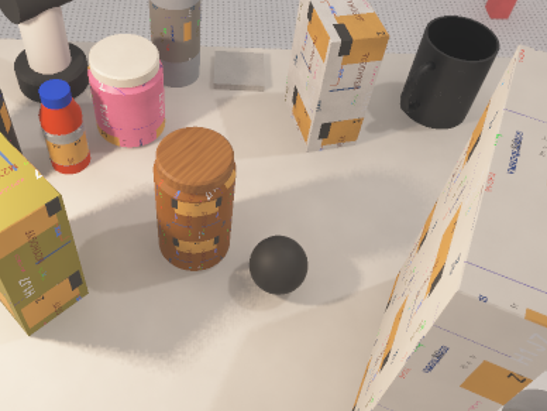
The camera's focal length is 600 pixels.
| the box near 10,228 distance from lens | 0.43 metres |
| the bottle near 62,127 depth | 0.60 metres |
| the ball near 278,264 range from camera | 0.56 metres |
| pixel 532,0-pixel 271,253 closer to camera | Pixel 271,253 |
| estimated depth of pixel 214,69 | 0.77 metres |
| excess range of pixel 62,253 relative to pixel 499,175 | 0.18 metres |
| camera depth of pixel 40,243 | 0.47 metres |
